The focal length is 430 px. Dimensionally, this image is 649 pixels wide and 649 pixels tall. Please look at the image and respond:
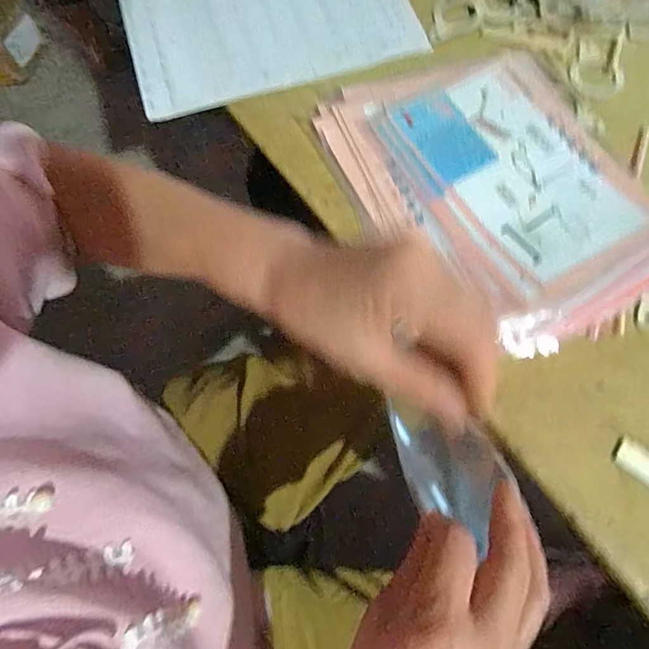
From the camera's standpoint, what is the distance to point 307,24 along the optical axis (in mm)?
424

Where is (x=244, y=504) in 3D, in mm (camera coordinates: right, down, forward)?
(-72, 162, 403)

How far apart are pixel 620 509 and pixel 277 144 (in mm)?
384

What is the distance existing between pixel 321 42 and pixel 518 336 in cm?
34.1

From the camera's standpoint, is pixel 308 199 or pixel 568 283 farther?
pixel 308 199

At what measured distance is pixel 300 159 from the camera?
14.87 inches

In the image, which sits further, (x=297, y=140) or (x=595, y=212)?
(x=297, y=140)

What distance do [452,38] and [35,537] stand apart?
0.507m

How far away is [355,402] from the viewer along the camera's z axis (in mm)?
420

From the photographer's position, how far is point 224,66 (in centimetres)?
41.3

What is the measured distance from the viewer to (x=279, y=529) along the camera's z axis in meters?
0.465

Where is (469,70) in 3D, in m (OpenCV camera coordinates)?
(0.136, -0.239, 0.391)

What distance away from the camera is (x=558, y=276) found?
320 millimetres

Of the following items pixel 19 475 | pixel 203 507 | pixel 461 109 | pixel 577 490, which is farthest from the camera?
pixel 461 109

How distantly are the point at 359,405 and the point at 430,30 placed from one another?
0.375 m

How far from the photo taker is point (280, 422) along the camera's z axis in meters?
0.420

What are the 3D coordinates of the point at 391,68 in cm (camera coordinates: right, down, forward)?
(6.4, -24.5, 40.0)

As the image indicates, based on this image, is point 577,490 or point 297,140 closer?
point 577,490

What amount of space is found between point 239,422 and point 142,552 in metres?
0.158

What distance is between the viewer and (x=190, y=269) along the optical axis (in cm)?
26.1

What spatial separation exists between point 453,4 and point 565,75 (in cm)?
13.4

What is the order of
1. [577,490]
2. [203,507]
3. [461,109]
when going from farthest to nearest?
1. [461,109]
2. [203,507]
3. [577,490]

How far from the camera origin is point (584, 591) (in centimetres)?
79.3
